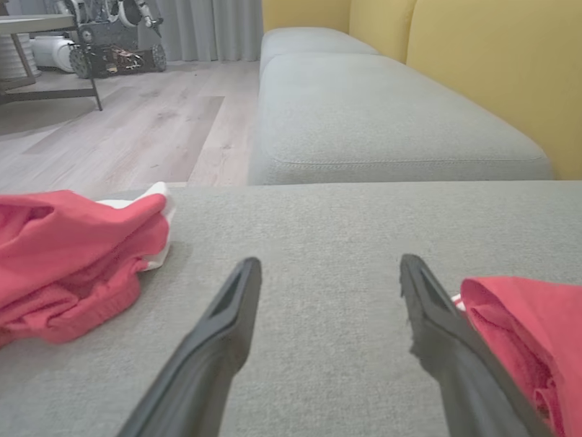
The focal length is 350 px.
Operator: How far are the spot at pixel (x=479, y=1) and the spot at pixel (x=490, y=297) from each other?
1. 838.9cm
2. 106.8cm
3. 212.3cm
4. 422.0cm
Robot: 2
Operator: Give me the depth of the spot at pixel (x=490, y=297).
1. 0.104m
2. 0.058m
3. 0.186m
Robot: 3
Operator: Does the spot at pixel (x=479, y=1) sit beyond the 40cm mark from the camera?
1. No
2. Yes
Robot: 2
